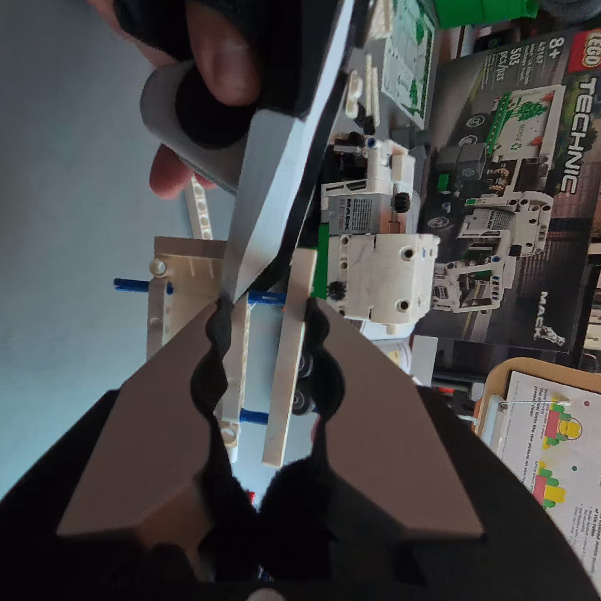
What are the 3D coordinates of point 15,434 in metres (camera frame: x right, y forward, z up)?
(-0.119, 0.146, -0.056)

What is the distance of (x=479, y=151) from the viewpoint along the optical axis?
1.728 ft

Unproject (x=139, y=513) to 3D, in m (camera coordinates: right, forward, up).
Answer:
(-0.027, 0.059, -0.036)

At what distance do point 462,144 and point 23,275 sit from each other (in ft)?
1.744

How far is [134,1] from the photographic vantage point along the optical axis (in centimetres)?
11.7

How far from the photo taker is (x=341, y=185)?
261 millimetres

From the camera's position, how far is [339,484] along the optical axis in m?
0.067

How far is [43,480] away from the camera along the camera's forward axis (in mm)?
64

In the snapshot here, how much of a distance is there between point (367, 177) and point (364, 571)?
237mm

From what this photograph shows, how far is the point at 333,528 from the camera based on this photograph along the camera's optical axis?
2.74 inches

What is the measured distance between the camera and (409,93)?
1.598 feet

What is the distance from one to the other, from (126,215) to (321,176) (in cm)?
13.6

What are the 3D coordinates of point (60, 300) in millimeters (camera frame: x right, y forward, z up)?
(-105, 161, -1)

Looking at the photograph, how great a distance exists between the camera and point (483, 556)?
0.057m

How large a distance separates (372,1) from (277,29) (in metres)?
0.061

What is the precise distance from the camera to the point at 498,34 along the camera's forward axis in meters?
0.684

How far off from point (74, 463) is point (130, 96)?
176 mm
